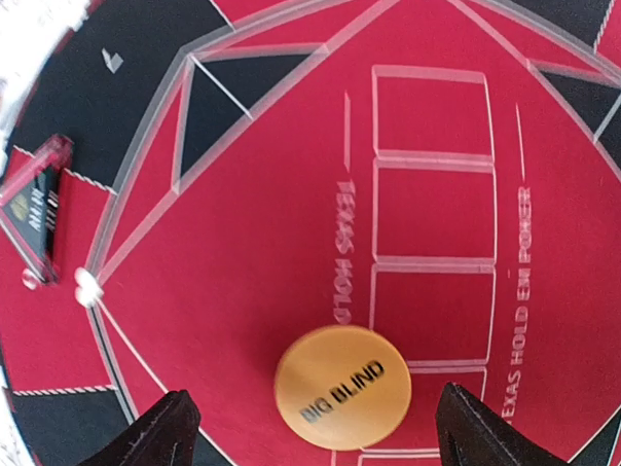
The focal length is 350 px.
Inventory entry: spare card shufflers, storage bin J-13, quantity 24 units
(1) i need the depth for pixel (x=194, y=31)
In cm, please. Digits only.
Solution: 13.5
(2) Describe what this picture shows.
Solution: A yellowish-orange disc with dark lettering lies on a red and black poker mat with pale printed lines, and two dark gripper tips show at the bottom edge.
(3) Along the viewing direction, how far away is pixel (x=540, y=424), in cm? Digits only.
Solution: 10.8
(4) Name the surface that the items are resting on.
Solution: a red and black poker mat
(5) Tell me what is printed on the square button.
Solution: The button is round, not square, and it reads "BIG BLIND".
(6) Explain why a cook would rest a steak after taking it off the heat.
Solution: Resting lets the juices settle so that less runs out when the steak is cut.
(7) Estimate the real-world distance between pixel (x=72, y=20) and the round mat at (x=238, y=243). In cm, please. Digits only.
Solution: 17.6
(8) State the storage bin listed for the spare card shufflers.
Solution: The spare card shufflers are in storage bin J-13.
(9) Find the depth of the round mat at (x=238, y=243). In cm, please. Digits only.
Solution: 12.6
